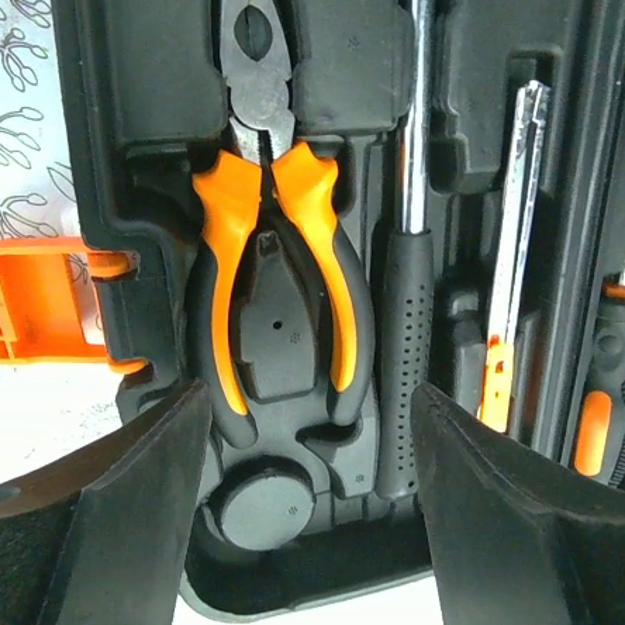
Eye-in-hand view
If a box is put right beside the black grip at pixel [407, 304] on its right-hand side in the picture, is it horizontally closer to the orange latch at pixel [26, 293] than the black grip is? no
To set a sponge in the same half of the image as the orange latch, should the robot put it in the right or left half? left
